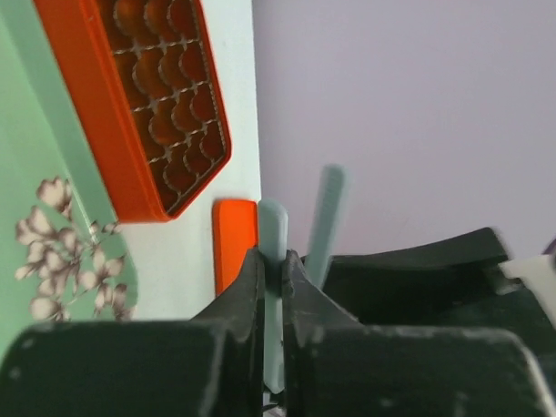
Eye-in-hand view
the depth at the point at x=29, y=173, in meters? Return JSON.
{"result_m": 0.231}
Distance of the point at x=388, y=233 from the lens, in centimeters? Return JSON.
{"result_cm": 76.0}
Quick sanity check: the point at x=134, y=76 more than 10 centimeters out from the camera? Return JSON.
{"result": true}
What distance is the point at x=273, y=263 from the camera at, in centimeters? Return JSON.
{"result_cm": 13.2}
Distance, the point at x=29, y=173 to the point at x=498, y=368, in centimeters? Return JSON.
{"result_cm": 27.3}
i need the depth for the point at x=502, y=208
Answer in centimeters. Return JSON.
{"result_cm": 70.8}
